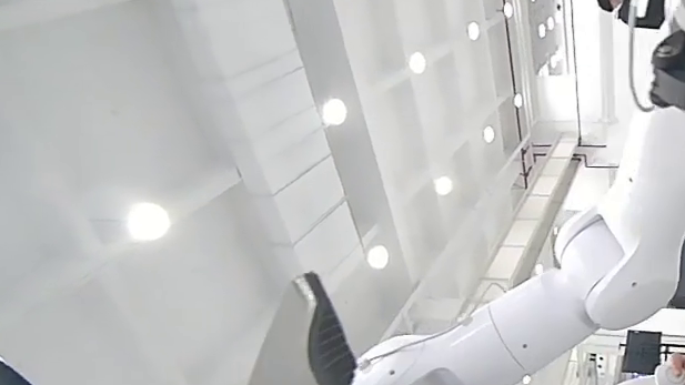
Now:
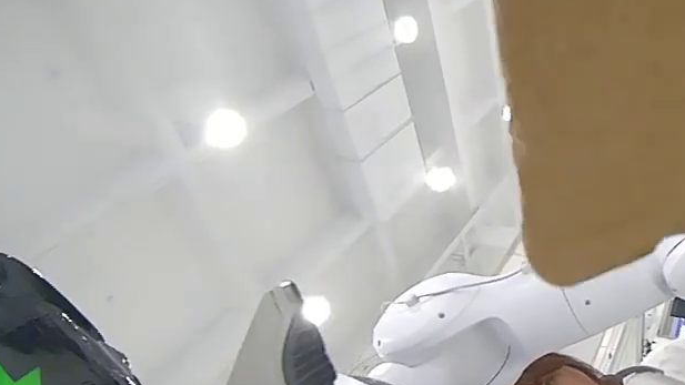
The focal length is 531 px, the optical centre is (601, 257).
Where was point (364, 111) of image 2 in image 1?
[294, 194]
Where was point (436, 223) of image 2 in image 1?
[377, 300]
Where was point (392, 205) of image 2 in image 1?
[327, 287]
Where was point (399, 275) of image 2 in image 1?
hidden
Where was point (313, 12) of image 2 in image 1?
[237, 100]
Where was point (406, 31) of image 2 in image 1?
[335, 113]
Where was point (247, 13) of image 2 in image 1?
[167, 105]
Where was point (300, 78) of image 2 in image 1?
[225, 166]
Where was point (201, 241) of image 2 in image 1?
[122, 341]
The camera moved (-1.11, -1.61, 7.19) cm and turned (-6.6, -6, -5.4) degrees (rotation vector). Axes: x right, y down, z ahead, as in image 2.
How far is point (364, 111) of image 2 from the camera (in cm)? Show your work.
Same point in image 1: (294, 194)
Lens distortion: small
Corrected for the turn = (294, 194) rotated by (6.6, 6, 5.4) degrees = (368, 110)
Shift in x = 368 - 364 = 4 px, too small to triangulate
Estimated depth ≈ 452.8 cm
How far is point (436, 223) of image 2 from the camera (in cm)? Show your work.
Same point in image 1: (377, 300)
Lens distortion: small
Corrected for the turn = (377, 300) rotated by (6.6, 6, 5.4) degrees = (440, 220)
Shift in x = 440 - 436 = 4 px, too small to triangulate
Estimated depth ≈ 554.6 cm
